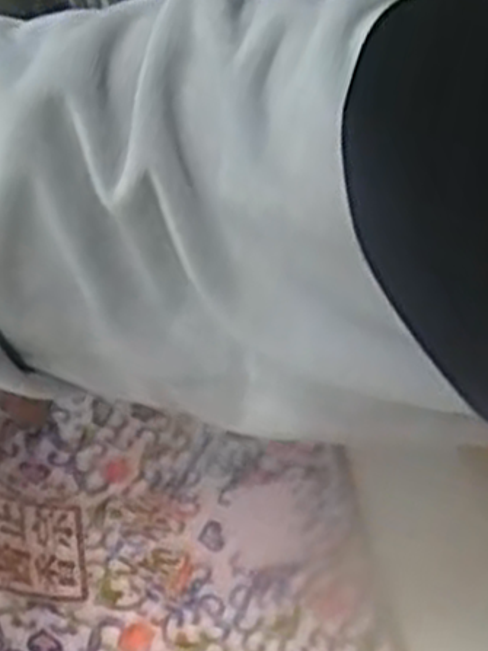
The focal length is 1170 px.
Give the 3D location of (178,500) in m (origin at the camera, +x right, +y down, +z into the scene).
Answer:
(-0.022, 0.058, 0.395)

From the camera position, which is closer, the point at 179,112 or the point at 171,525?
the point at 179,112

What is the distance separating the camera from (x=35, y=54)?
282mm

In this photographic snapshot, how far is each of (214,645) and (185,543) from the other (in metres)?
0.036

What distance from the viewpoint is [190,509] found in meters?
0.392

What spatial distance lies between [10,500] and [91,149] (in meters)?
0.153

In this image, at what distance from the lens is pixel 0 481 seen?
0.386m

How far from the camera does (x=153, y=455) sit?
405mm

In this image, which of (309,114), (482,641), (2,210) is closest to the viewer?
(309,114)

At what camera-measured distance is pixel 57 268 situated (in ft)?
0.975

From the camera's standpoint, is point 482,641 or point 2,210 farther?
point 482,641

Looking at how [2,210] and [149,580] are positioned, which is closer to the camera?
[2,210]

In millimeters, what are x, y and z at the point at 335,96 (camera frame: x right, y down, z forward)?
(19, -48, 244)

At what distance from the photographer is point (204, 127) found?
26.6 cm

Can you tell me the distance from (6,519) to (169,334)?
0.113 m

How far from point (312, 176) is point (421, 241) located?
0.026 m

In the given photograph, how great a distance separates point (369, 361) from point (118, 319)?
0.071 metres

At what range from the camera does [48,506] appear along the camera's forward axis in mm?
390

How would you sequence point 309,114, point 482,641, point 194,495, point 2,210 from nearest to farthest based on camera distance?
1. point 309,114
2. point 2,210
3. point 482,641
4. point 194,495

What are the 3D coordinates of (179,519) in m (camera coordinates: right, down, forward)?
(-0.021, 0.064, 0.390)

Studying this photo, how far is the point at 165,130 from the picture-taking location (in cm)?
27.1

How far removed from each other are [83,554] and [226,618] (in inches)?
2.02

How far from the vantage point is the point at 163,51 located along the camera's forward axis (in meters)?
0.273
